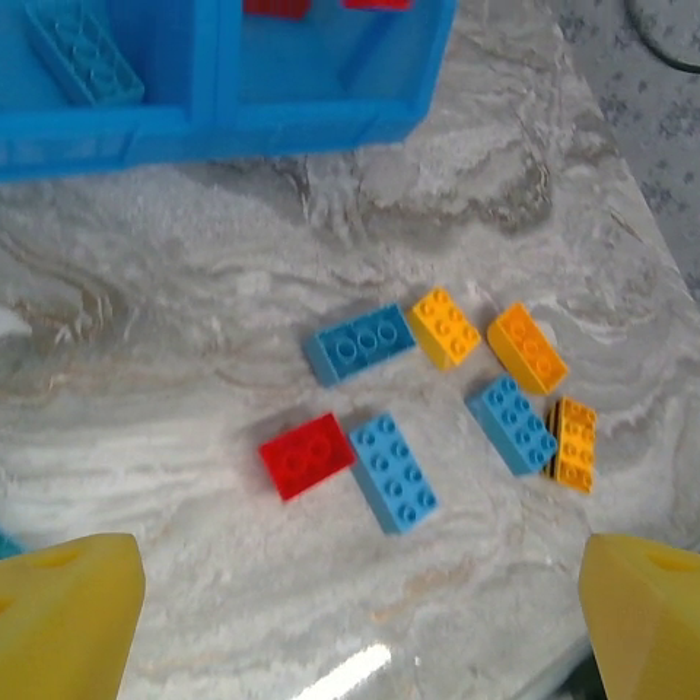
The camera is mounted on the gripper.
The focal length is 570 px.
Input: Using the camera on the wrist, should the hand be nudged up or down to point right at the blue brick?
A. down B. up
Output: B
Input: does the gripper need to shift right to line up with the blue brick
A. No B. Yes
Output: A
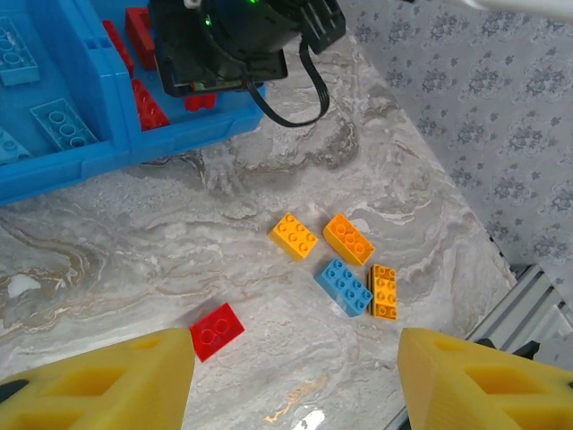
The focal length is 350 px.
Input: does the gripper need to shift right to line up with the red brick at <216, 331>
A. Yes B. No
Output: B
